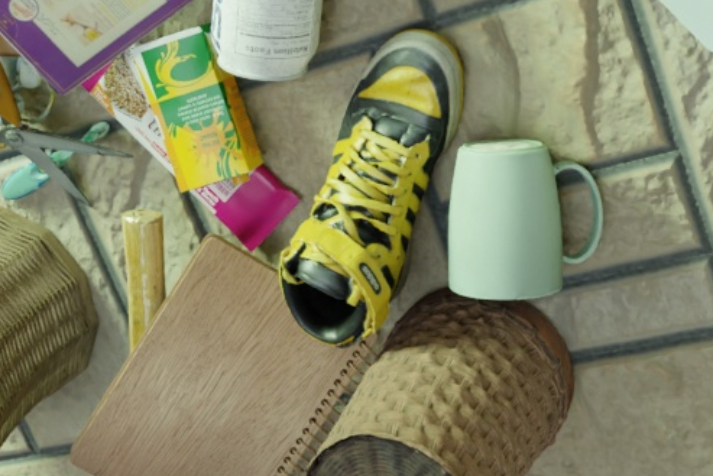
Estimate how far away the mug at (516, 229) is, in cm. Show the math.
Edges: (523, 138), (523, 300)
True span ≈ 11.5 cm
Span in pixels = 300 - 138 = 162 px
Focal length ≈ 1330 px
Distance from the camera = focal length * true span / span in pixels = 1330 * 11.5 / 162 = 94.4 cm
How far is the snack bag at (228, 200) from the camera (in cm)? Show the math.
Edges: (109, 65), (278, 227)
True span ≈ 18.6 cm
Span in pixels = sqrt((278 - 109)^2 + (227 - 65)^2) = 234 px
Distance from the camera = focal length * true span / span in pixels = 1330 * 18.6 / 234 = 105.7 cm
